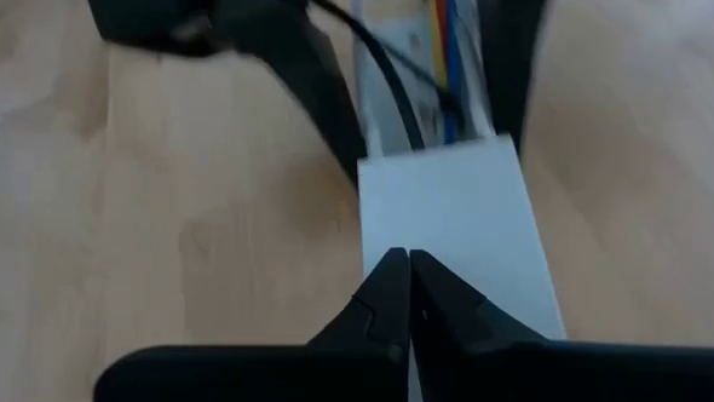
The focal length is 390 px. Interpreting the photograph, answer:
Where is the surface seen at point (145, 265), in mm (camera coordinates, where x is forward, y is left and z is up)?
(179, 96, -29)

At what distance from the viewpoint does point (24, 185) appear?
9.13 inches

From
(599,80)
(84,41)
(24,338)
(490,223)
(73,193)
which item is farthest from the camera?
(84,41)

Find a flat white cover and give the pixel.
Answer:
(453, 242)

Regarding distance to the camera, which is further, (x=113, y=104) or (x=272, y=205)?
(x=113, y=104)

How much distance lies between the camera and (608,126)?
14.1 centimetres

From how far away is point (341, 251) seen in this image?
15.2 cm

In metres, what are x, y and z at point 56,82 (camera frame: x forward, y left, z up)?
(0.271, 0.207, 0.081)

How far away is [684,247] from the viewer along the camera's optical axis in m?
0.118

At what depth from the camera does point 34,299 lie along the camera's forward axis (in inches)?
7.53

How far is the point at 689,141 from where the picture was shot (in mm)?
130

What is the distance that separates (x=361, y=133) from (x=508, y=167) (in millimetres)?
48

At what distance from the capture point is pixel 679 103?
136mm

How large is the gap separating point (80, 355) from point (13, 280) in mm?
70

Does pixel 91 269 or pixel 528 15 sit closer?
pixel 528 15

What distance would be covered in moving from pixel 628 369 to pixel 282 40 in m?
0.112

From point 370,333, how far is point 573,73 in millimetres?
144

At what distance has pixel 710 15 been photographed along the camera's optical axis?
0.147 meters
